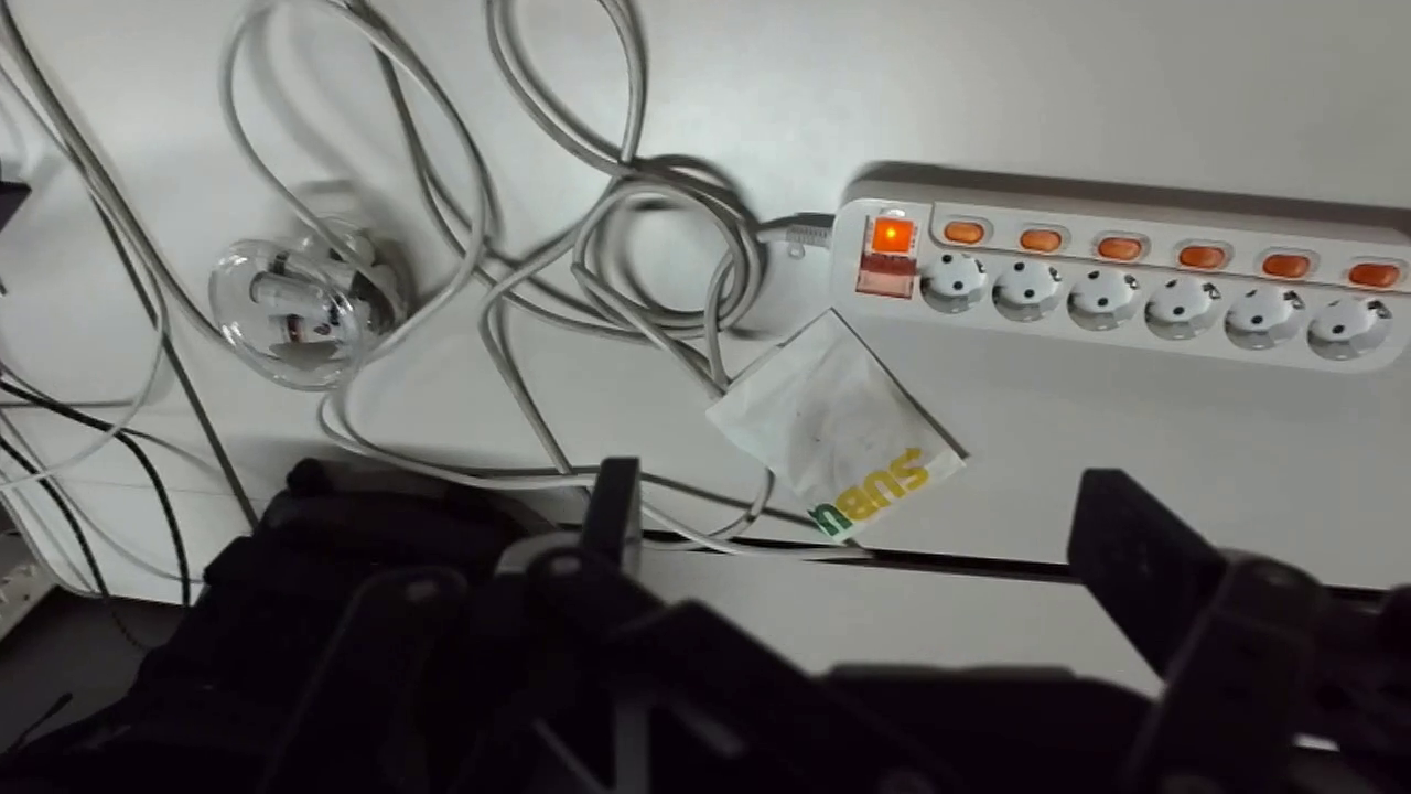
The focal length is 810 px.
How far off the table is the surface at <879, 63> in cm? It's 0.0 centimeters up.
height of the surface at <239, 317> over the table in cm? Its height is 6.0 centimeters.
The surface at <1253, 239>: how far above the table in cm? Its height is 4.3 centimeters.
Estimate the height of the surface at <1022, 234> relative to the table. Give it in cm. Its height is 4.1 centimeters.
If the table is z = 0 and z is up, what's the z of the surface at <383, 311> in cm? Its height is 2.7 centimeters.
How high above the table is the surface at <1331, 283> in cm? Its height is 4.2 centimeters.
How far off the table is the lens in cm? It's 50.7 centimeters up.
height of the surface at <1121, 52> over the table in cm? It's 0.0 centimeters up.
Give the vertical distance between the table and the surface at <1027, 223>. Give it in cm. It's 4.2 centimeters up.
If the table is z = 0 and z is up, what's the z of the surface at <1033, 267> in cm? It's 3.2 centimeters up.
